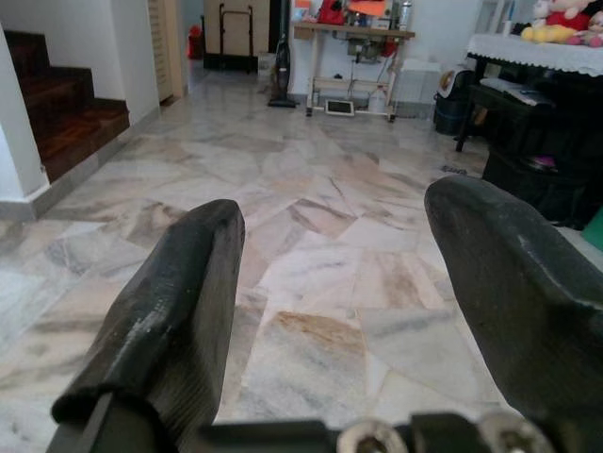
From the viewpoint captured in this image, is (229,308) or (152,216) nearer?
(229,308)

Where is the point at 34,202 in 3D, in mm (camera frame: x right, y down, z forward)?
(-1012, -75, 1428)

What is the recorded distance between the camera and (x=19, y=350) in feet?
3.155

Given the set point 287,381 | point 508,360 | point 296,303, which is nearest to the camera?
point 508,360

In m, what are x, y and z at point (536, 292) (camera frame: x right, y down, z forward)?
(0.038, 0.011, 0.061)

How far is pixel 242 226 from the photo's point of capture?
9.4 cm

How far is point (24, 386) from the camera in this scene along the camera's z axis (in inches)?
34.81

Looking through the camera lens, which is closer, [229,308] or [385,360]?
[229,308]

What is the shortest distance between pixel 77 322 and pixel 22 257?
0.415 metres

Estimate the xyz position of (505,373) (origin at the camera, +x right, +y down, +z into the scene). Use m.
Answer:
(0.038, 0.028, 0.069)

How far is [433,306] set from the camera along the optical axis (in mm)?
1214

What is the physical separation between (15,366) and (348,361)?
82.7 cm

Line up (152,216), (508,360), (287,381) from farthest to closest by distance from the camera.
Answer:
(152,216) → (287,381) → (508,360)

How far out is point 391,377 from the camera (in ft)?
3.166

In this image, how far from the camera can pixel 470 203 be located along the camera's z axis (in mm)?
80

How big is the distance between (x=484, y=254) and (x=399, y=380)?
0.998 meters

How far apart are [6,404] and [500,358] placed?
3.655 feet

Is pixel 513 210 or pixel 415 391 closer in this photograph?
pixel 513 210

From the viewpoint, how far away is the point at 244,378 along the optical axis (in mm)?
932

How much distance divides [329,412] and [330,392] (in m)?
0.053

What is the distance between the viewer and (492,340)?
0.233ft

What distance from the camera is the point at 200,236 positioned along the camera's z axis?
2.77 inches

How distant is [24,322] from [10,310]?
0.069 metres
